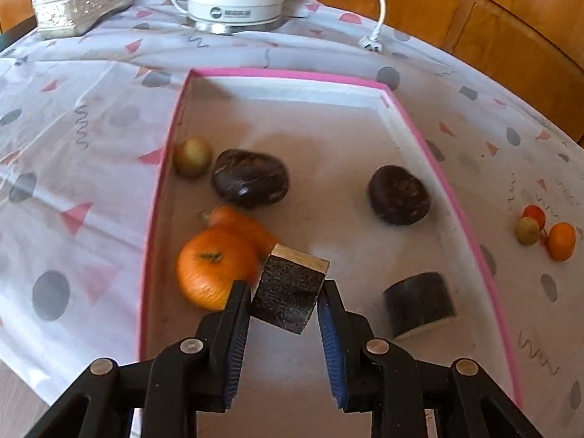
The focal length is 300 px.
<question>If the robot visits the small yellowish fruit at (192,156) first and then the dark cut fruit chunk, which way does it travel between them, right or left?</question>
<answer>Right</answer>
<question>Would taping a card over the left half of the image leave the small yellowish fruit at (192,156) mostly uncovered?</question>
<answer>No</answer>
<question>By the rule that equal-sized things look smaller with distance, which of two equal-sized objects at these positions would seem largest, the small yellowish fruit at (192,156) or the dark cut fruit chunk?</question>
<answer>The dark cut fruit chunk</answer>
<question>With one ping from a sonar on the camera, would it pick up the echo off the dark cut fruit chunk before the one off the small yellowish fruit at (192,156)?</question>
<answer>Yes</answer>
